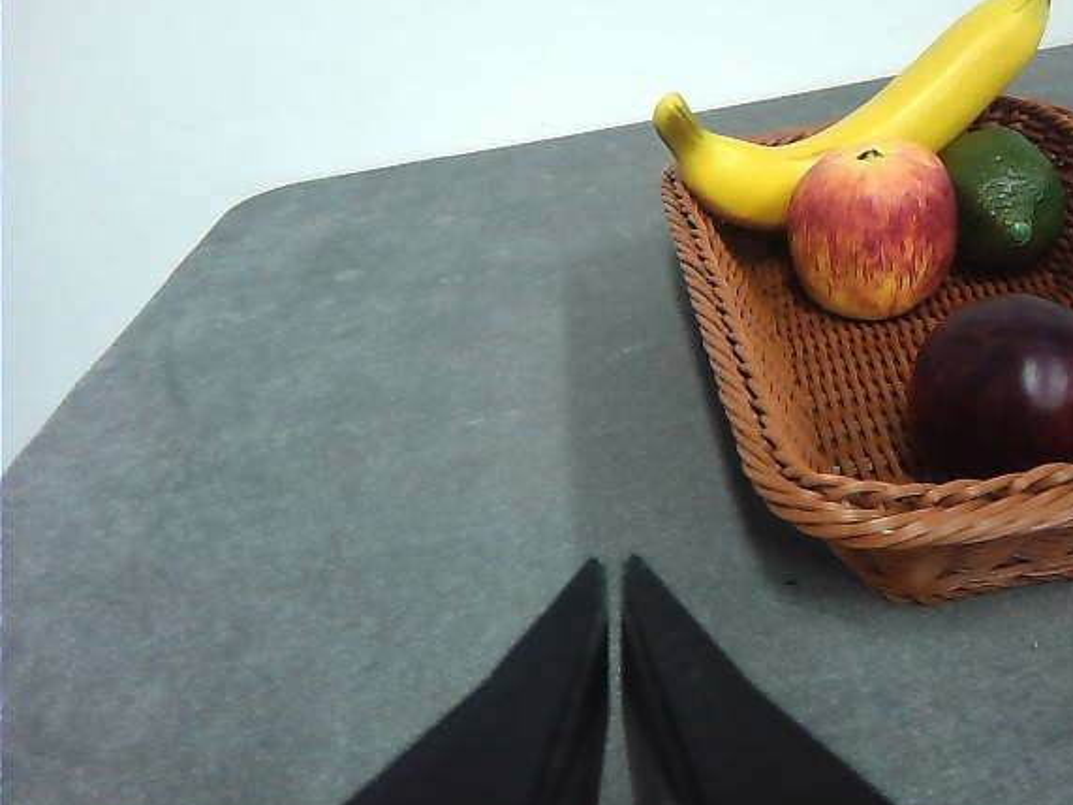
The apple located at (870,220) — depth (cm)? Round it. 34
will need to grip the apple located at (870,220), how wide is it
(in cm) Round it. 7
